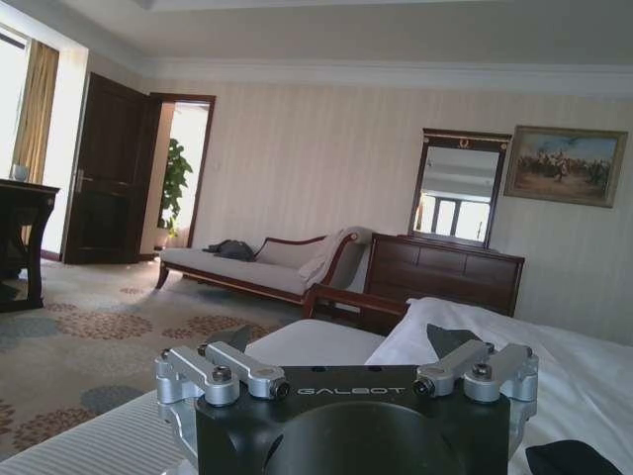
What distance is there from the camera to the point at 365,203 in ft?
12.448

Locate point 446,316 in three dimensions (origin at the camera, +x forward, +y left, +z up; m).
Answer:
(1.352, -0.443, -0.253)

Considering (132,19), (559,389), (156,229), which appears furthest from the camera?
(156,229)

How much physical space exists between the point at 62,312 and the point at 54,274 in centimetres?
119.8

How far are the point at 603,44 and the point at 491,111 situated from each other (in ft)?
2.851

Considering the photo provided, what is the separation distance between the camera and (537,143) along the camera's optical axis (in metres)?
3.304

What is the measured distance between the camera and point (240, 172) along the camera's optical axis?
4.249 m

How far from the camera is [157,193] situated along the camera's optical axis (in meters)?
5.025

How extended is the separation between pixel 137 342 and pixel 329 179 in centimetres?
235.5

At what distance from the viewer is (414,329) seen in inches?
45.07

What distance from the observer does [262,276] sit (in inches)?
131.48

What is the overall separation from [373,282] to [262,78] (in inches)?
98.92

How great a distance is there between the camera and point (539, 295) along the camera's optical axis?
328.1 centimetres

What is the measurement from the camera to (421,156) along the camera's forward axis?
3.555 meters

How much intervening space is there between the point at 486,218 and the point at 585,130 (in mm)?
1042

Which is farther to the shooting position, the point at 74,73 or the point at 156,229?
the point at 156,229

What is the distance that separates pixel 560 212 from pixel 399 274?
4.779ft

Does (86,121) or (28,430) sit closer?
(28,430)

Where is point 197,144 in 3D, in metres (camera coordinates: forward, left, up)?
(4.881, 1.520, 1.230)

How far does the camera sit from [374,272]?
10.743ft

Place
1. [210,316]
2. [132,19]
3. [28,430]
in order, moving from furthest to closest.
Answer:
[132,19] > [210,316] > [28,430]

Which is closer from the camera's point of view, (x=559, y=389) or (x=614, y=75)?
(x=559, y=389)

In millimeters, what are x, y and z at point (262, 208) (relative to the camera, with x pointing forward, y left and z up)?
(4153, 595, 369)
